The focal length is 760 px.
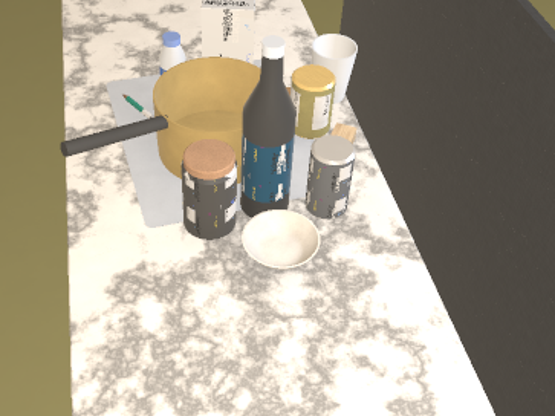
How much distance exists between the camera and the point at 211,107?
4.405ft

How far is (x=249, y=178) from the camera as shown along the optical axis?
3.670 feet

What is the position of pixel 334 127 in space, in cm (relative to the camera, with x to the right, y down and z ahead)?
(10.0, -14.2, 133.8)

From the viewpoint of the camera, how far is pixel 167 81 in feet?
4.093

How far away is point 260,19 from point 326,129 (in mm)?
392

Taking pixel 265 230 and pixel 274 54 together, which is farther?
pixel 265 230

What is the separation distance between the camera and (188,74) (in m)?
1.276

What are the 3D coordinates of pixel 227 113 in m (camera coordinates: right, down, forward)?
(-0.090, -0.167, 1.342)

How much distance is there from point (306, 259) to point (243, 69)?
1.205 ft

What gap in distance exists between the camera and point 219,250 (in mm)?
1127

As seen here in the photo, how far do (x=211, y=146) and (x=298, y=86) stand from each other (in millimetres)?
236

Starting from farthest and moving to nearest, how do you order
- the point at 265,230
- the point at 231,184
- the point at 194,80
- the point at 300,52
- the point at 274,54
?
the point at 300,52 → the point at 194,80 → the point at 265,230 → the point at 231,184 → the point at 274,54

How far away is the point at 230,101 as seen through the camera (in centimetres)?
133.2

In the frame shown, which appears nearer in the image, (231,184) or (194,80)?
(231,184)

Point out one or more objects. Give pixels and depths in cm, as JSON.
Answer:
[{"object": "bowl", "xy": [280, 239], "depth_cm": 114.3}, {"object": "jar", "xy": [210, 188], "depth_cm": 105.6}, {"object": "bottle", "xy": [268, 136], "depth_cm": 105.0}, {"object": "box", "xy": [228, 28], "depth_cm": 130.0}]

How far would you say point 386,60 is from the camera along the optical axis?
208.2cm

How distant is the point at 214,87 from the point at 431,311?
53.6 centimetres

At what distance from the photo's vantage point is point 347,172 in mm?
1115
